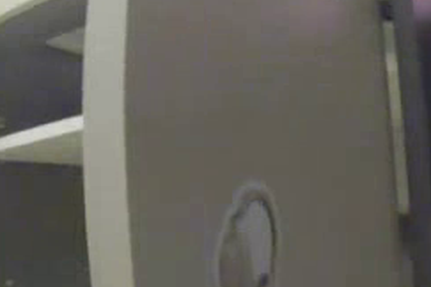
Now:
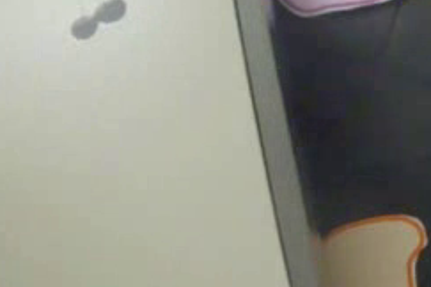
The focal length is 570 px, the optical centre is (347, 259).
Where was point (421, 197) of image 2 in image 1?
out of view
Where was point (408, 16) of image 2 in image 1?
out of view
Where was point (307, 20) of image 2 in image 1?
out of view
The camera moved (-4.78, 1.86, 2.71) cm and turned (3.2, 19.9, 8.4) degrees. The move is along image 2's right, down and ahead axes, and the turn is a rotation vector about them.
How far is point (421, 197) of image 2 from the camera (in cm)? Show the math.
Match in image 1: out of view, so can't triangulate
Depth by eye ≈ 61.7 cm
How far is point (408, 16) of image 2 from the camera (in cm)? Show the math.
Match in image 1: out of view, so can't triangulate
Depth by eye ≈ 60.2 cm
